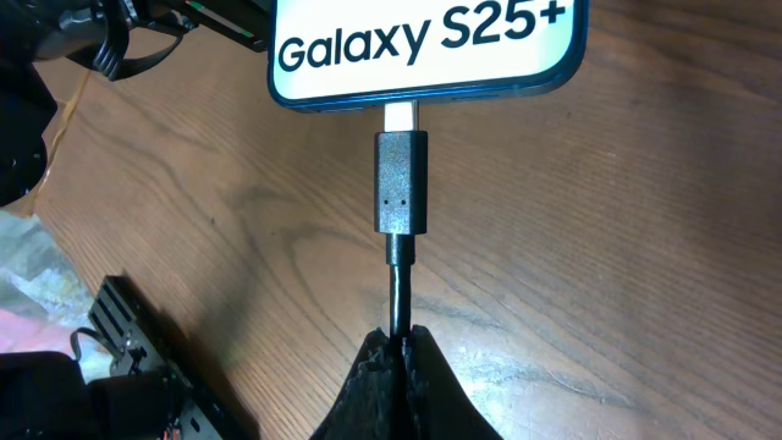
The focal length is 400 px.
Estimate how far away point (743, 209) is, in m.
0.205
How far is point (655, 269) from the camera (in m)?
0.220
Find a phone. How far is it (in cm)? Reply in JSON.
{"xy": [364, 53], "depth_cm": 8.9}
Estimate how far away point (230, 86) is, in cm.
45.6
